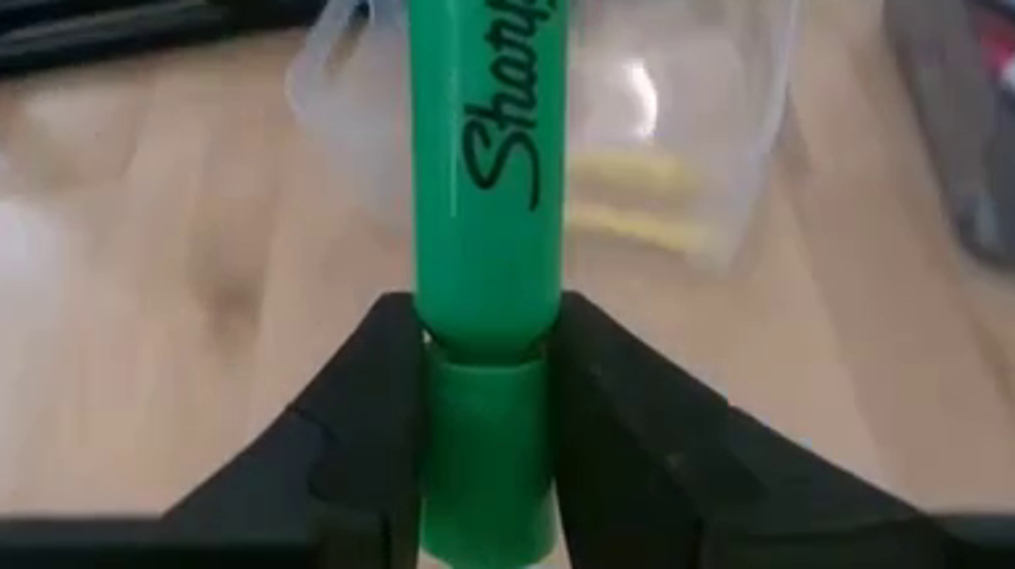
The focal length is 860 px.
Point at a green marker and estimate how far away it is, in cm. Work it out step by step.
Location: (486, 101)
Edge pixels: (413, 159), (566, 157)
Span in pixels = sqrt((566 - 413)^2 + (159 - 157)^2) = 153 px
Real span: about 1.7 cm
Distance from the camera = focal length * real span / span in pixels = 860 * 1.7 / 153 = 9.6 cm
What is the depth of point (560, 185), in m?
0.09
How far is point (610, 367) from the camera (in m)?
0.08
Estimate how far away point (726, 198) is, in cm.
37.2
